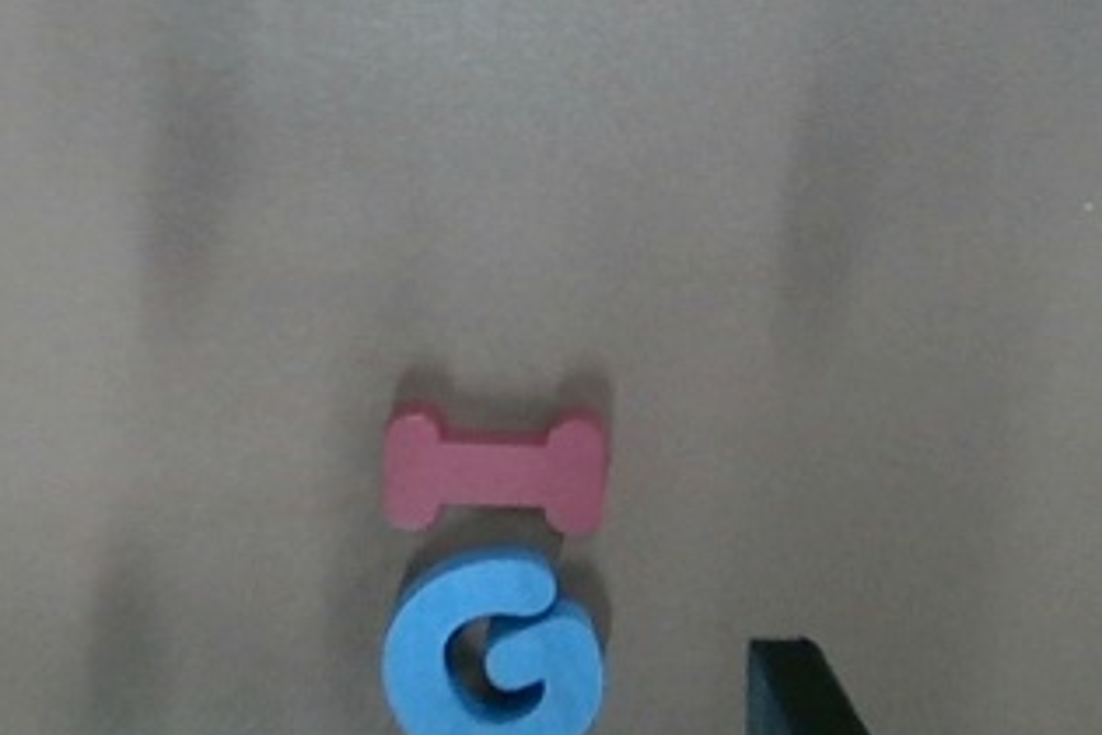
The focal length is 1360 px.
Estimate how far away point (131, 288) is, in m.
0.202
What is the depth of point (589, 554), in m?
0.202
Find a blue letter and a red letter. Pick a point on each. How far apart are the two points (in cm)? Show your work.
Blue letter: at (495, 670), depth ≈ 19.7 cm
Red letter: at (495, 470), depth ≈ 19.5 cm
Offset in the image plane ≈ 3.0 cm
Depth offset = 19.7 - 19.5 = 0.2 cm
Total distance = √(offset in the image plane² + depth offset²) = √(3.0² + 0.2²) = 3.0 cm
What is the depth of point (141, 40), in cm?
19.9
